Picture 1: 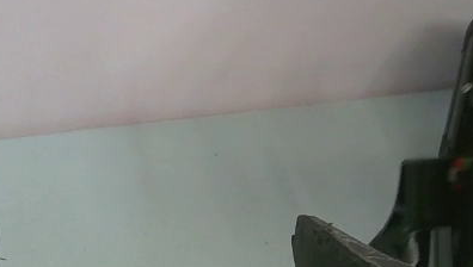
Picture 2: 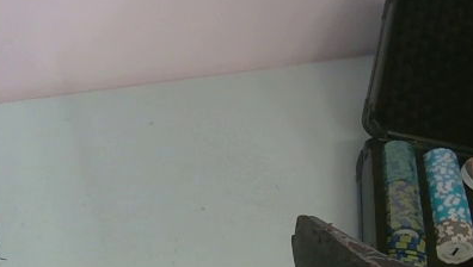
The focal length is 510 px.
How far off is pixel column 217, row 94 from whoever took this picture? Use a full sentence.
Pixel column 217, row 94 lies at roughly 781 mm from the camera.
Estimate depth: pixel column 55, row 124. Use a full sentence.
Looking through the camera, pixel column 55, row 124 is about 682 mm away.
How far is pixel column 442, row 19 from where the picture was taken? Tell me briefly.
Pixel column 442, row 19 sits 713 mm from the camera.
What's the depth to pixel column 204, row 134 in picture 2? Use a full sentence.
The range from the camera to pixel column 204, row 134 in picture 2 is 715 mm.
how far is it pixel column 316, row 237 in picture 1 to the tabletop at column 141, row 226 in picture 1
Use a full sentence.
A string stretched from pixel column 316, row 237 in picture 1 to the tabletop at column 141, row 226 in picture 1 would measure 511 mm.
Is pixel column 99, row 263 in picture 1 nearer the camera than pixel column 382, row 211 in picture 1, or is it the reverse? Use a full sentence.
Of pixel column 382, row 211 in picture 1 and pixel column 99, row 263 in picture 1, the one nearer the lens is pixel column 99, row 263 in picture 1.
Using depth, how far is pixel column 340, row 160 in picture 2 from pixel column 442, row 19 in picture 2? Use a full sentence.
Measured in 3D, the distance from pixel column 340, row 160 in picture 2 to pixel column 442, row 19 in picture 2 is 216 mm.
